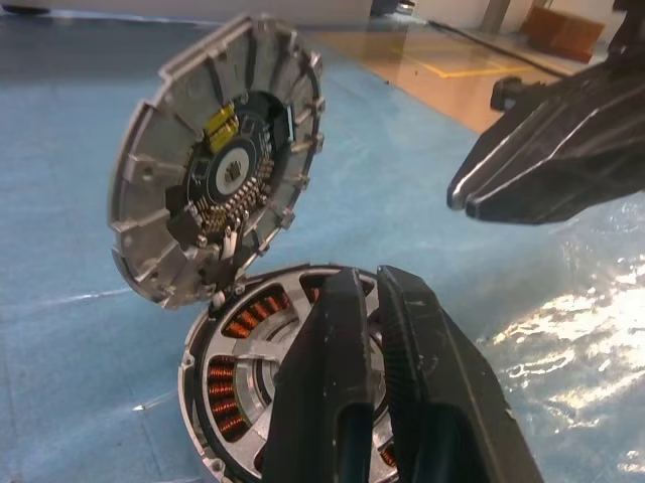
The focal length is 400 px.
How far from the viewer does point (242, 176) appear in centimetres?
13.6

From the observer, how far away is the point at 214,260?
0.467 feet

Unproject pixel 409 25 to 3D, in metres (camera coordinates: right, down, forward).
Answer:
(0.167, -0.450, 0.794)

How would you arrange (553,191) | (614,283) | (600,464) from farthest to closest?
1. (614,283)
2. (600,464)
3. (553,191)

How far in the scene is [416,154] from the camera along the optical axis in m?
0.343

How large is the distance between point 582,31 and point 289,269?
2.991 feet

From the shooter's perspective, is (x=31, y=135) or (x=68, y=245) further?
(x=31, y=135)

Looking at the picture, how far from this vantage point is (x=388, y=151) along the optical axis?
0.339 m

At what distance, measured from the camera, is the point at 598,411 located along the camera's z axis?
17.5 cm

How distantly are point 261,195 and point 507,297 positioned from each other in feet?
0.501

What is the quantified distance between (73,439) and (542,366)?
0.197 metres

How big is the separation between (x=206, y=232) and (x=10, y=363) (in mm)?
93

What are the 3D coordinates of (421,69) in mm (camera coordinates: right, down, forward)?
(133, -248, 551)

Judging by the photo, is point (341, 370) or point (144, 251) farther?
point (144, 251)

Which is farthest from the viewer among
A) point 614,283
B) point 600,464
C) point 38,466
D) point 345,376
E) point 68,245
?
point 614,283

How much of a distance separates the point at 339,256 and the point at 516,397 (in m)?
0.110

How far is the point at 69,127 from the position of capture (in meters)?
0.283

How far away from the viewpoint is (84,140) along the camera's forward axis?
27.3 centimetres

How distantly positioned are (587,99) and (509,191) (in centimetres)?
3.0

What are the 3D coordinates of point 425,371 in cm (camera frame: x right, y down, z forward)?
(1.6, 2.0, 6.3)

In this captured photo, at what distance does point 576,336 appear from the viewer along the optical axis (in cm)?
20.8

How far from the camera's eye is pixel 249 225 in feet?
0.501

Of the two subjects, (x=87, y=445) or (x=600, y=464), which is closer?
(x=87, y=445)
